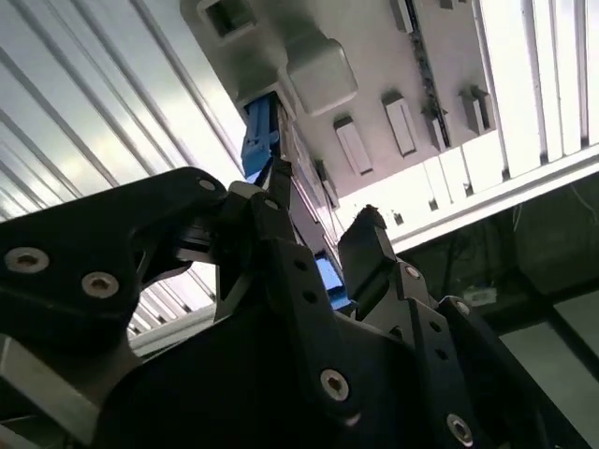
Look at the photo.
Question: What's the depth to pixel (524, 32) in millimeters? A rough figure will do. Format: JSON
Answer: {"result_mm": 312}

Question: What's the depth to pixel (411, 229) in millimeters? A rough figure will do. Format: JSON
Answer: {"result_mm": 420}

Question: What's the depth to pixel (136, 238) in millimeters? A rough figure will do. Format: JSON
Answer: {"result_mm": 80}

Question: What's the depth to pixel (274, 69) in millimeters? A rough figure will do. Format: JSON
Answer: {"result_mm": 309}

